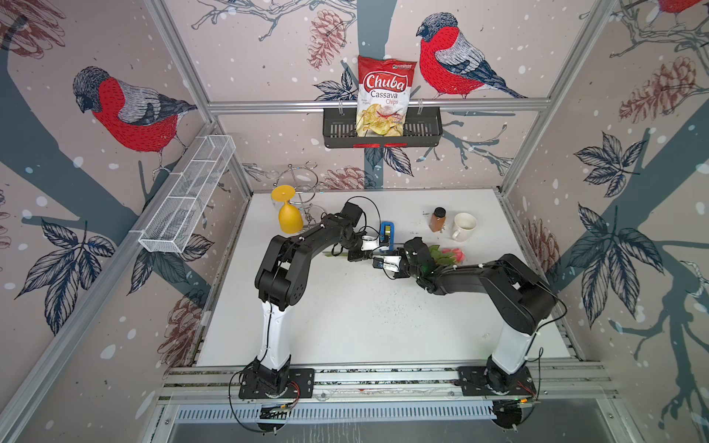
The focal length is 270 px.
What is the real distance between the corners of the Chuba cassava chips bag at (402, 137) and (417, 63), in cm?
22.8
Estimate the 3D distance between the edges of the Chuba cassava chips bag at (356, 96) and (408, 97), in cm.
16.8
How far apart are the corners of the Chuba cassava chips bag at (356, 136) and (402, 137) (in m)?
0.154
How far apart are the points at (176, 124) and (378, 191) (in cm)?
80.1
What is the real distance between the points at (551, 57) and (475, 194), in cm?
56.2
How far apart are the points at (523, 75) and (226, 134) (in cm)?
108.7
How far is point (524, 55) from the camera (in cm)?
84.4
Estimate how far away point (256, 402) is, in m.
0.723
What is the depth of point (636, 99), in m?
0.647
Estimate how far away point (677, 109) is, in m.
0.563
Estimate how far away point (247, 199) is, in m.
1.269
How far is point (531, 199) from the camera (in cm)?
110.0
